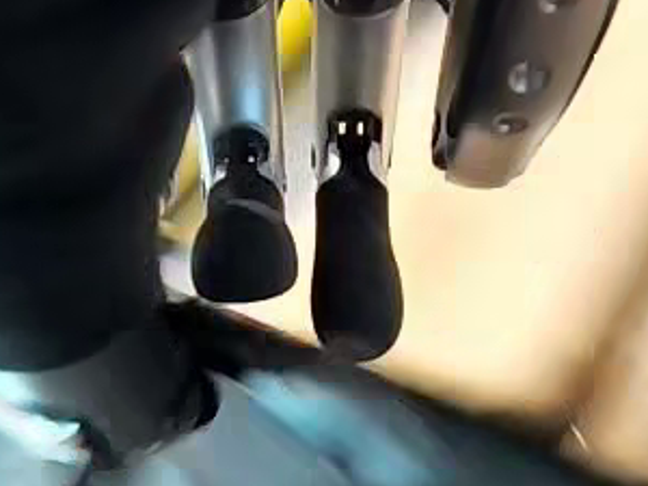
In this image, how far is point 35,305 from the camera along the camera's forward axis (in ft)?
0.222

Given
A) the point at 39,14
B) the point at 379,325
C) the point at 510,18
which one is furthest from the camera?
the point at 379,325

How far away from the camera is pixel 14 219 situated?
5.9 centimetres

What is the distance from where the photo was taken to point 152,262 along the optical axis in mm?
76

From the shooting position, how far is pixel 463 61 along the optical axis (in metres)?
0.085

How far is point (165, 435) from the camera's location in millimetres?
104

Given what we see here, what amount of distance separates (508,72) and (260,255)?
0.050m

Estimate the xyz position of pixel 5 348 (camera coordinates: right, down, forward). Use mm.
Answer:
(-36, 12, 71)

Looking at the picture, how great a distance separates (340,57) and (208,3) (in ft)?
0.193

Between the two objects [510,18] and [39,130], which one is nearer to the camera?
[39,130]

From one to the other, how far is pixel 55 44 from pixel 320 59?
0.076 meters

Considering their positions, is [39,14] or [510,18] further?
[510,18]

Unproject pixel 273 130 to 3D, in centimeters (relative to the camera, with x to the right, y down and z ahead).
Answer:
(-1.0, -2.2, 12.9)

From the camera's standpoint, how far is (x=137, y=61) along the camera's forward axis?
0.055 m

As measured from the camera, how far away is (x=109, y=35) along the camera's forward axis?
0.052m

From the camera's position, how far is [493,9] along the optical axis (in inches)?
2.97

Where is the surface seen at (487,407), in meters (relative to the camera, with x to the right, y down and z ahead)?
(0.041, 0.042, 0.168)

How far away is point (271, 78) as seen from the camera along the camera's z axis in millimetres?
122

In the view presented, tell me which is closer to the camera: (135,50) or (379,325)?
(135,50)

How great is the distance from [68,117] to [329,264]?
0.065 meters

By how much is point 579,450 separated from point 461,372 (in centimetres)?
3.9

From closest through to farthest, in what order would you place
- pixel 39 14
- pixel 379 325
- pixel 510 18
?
pixel 39 14 → pixel 510 18 → pixel 379 325
